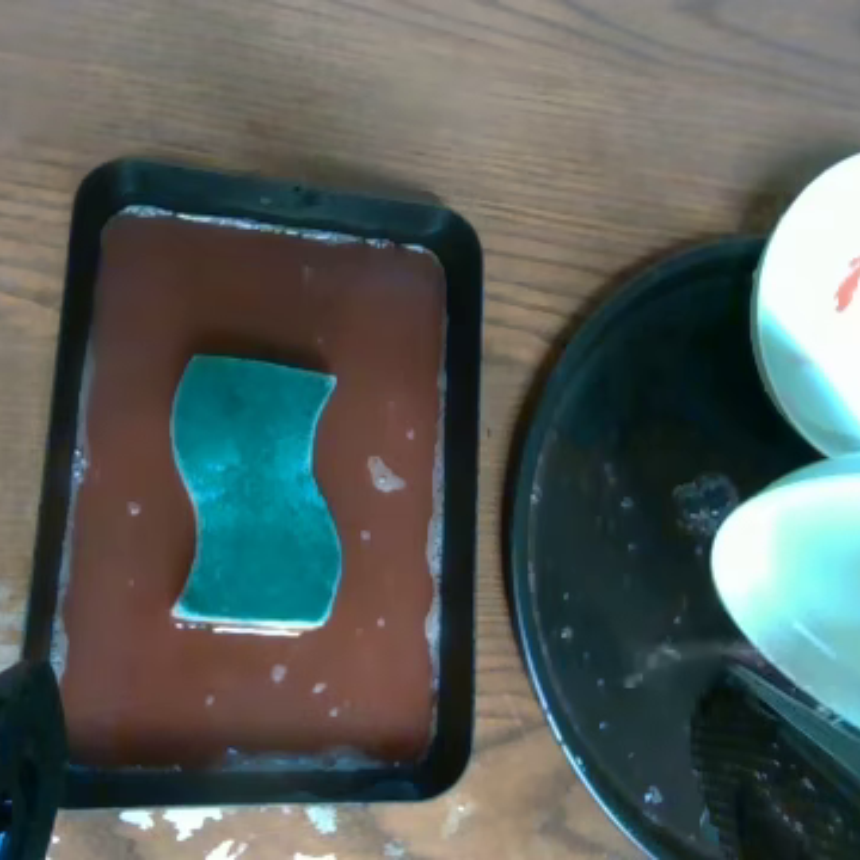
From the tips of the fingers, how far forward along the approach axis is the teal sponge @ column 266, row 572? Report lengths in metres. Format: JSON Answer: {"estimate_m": 0.206}
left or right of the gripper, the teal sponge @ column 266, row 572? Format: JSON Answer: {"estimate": "left"}
